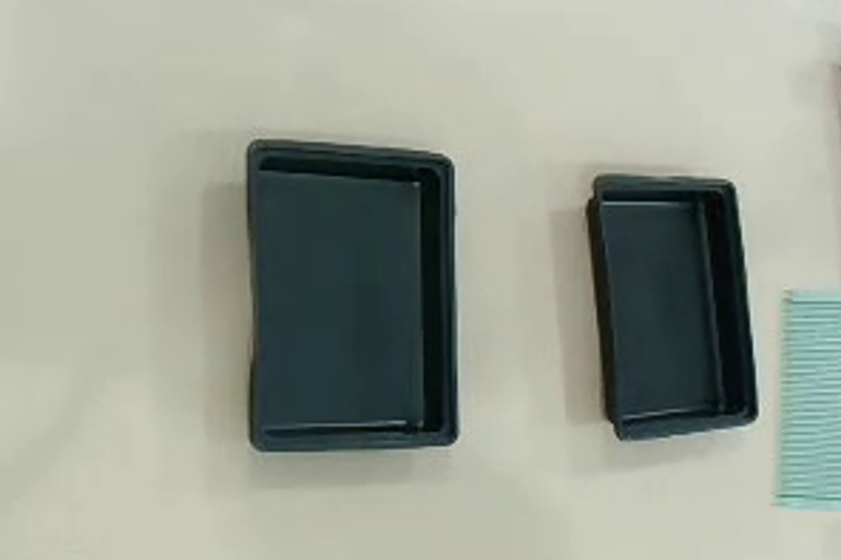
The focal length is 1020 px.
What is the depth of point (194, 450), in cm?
62.5
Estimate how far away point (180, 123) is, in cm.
61.6
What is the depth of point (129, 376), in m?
0.609
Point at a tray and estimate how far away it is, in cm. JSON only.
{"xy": [353, 365], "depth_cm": 66.0}
